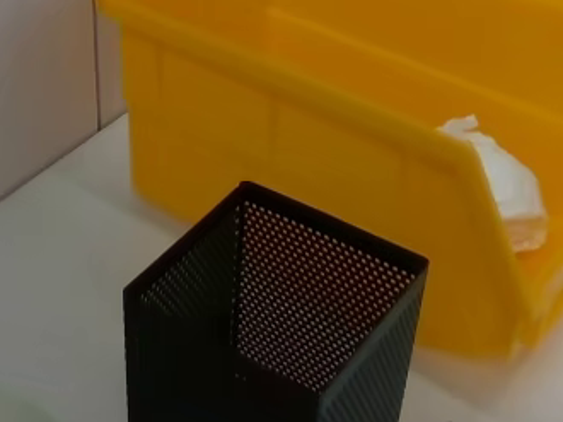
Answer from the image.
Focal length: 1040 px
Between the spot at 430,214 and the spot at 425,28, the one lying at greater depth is the spot at 425,28.
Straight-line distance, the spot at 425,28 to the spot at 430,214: 137mm.
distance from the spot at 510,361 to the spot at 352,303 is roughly 120mm
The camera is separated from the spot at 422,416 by 431mm.
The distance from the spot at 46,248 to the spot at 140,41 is 114mm.
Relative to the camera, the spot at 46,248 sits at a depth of 490mm.
